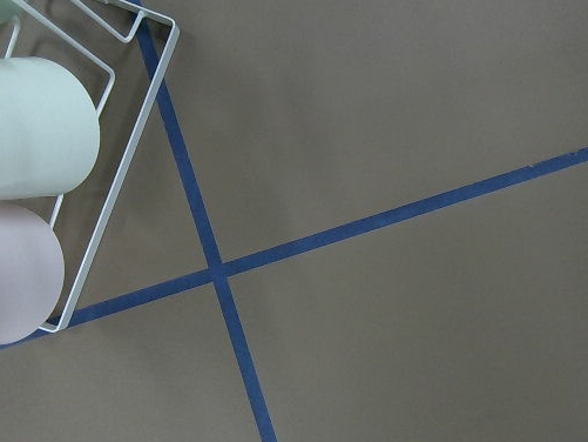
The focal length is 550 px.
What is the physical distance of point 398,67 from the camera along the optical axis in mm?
388

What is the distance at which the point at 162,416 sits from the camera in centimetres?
37.9

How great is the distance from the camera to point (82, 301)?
1.259 ft

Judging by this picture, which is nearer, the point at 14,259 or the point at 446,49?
the point at 14,259

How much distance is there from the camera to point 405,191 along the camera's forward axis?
0.384m

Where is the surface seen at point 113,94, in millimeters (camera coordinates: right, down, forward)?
(-127, -89, 390)

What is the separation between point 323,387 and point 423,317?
84 millimetres

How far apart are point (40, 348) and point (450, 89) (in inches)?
13.33

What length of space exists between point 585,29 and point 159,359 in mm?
384

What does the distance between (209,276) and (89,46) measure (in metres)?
0.184

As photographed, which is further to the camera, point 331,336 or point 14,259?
point 331,336

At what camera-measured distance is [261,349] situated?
380 mm

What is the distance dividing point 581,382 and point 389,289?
150 mm

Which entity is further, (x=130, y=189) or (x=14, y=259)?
(x=130, y=189)

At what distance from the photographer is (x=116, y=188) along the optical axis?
38.7 centimetres

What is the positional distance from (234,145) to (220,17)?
0.304 ft

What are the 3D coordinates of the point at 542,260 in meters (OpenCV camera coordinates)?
(0.176, 0.028, 0.379)

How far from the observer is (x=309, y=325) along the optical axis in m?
0.380

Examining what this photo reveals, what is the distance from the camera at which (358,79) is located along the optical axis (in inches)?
15.28

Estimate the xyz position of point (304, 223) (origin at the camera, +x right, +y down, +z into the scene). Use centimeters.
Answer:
(0.8, 0.2, 38.4)

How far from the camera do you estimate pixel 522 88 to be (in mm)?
386
